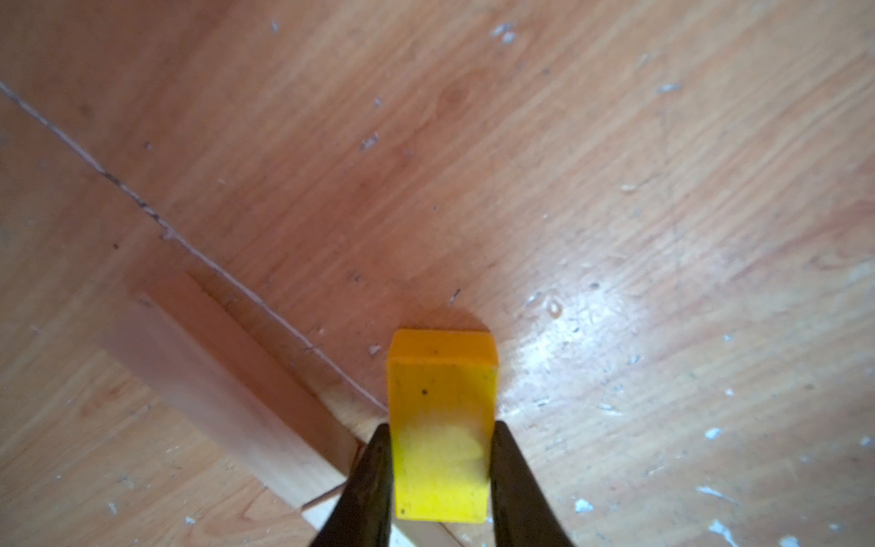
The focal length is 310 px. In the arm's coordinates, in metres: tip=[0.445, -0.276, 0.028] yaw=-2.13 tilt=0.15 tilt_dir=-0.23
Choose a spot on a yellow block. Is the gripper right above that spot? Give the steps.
Yellow block: pixel (442, 393)
Where the gripper would land: (443, 437)
Gap right in the picture ≈ 0.000 m
Gap up in the picture ≈ 0.022 m
Picture right, in the arm's axes = (cos(yaw), sin(yaw)) = (cos(-2.13), sin(-2.13)) = (-0.531, -0.848)
Picture up, in the arm's axes = (-sin(yaw), cos(yaw)) = (0.848, -0.531)
Move = gap right * picture right + gap up * picture up = 0.000 * (-0.531, -0.848) + 0.022 * (0.848, -0.531) = (0.019, -0.012) m
New position = tip + move = (0.445, -0.276) + (0.019, -0.012) = (0.464, -0.288) m
Length of the move = sqrt(0.019^2 + (-0.012)^2) = 0.022 m
Lined up (within 0.02 m)? 0.022 >= 0.02, so no
